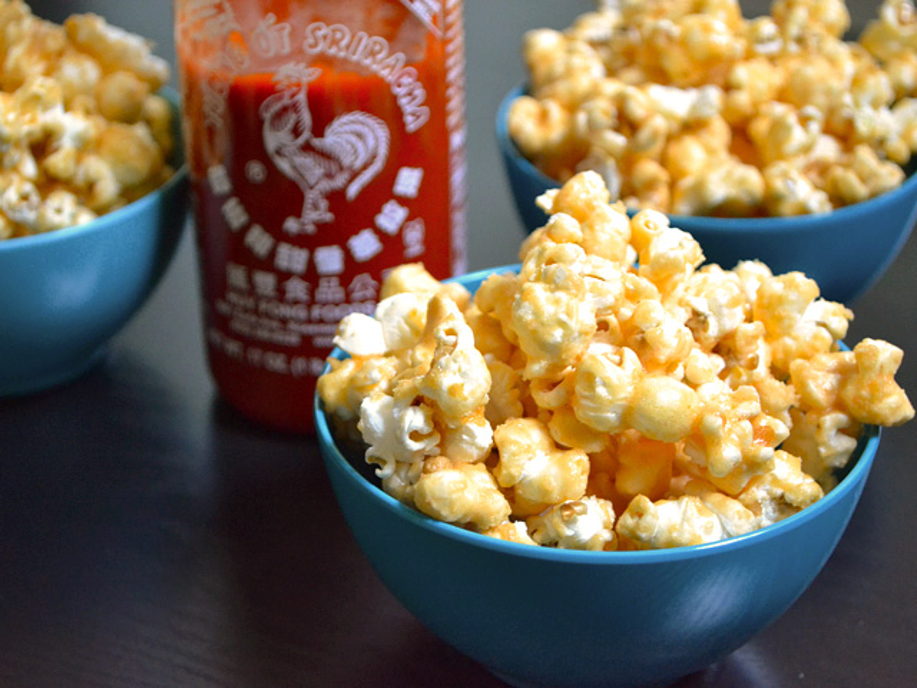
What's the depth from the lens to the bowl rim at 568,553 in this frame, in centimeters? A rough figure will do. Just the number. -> 37
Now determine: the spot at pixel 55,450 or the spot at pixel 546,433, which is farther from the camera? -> spot at pixel 55,450
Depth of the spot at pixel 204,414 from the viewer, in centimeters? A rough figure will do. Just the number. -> 54
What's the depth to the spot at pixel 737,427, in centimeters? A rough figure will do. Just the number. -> 39
